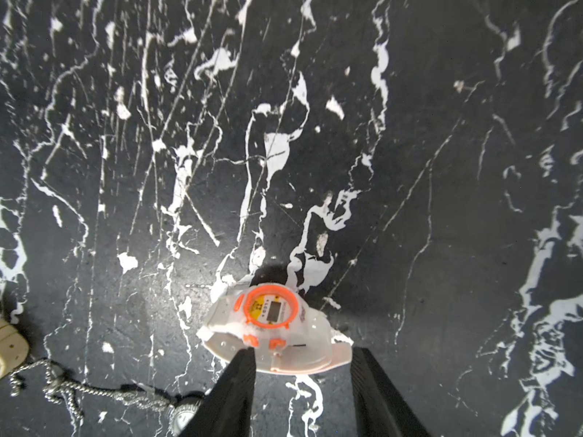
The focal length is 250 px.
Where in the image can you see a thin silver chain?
[97, 390]

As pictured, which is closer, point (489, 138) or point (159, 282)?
point (489, 138)

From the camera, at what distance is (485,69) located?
11.3 cm

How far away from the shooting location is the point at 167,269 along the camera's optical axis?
0.139 meters

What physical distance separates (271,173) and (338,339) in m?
0.092

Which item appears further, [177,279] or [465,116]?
[177,279]

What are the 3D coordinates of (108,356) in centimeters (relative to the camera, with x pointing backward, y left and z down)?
(-14.8, 10.6, 7.5)

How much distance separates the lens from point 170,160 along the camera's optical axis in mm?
132

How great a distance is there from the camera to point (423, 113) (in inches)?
4.65

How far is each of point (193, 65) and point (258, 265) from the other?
10.0 centimetres

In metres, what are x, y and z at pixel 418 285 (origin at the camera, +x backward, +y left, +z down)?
(-0.127, -0.068, 0.034)

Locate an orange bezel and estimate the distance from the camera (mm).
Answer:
(271, 321), 108 mm

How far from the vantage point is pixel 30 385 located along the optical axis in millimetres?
155

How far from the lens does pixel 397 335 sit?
0.431 feet

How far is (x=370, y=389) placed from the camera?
79 millimetres

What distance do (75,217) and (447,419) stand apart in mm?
233

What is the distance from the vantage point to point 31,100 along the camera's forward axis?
5.31 inches

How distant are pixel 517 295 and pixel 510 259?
0.062 feet
